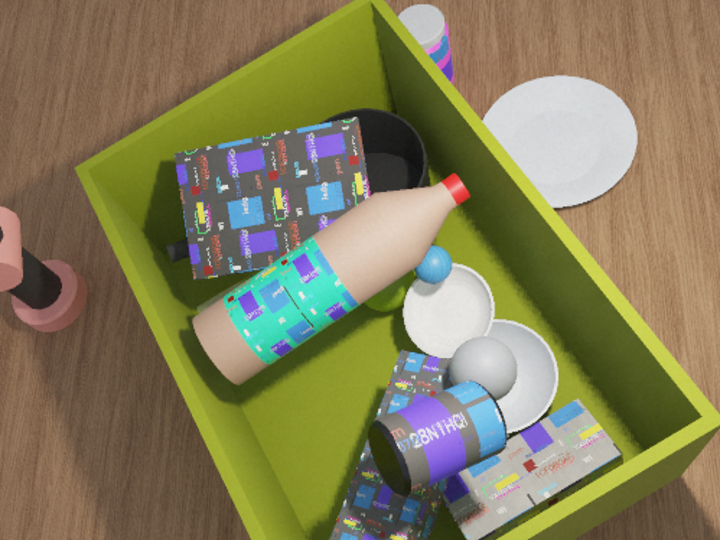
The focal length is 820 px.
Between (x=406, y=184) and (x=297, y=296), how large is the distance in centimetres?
32.9

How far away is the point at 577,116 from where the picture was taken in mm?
1097

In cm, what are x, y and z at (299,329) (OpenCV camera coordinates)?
(-6.2, 6.1, 84.0)

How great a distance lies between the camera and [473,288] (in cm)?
93.9

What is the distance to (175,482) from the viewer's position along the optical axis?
985mm

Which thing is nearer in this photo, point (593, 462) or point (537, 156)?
point (593, 462)

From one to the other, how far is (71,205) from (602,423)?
0.792 metres

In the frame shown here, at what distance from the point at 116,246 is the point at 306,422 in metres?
0.307

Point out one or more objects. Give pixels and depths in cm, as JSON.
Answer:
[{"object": "ball", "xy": [435, 266], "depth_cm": 90.2}, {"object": "bowl", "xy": [449, 311], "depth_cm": 95.2}, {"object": "plate", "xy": [566, 136], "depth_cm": 108.8}]

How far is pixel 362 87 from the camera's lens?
42.17 inches

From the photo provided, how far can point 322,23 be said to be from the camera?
37.83 inches

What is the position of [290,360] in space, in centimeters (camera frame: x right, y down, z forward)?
(-8.7, 11.3, 102.5)

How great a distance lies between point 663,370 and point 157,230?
0.654 metres

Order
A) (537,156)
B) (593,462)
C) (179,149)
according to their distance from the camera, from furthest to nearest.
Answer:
(537,156), (179,149), (593,462)

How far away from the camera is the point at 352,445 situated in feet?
3.157

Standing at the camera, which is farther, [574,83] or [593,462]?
[574,83]

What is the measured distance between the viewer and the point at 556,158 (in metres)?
1.077

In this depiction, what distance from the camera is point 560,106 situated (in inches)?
43.57
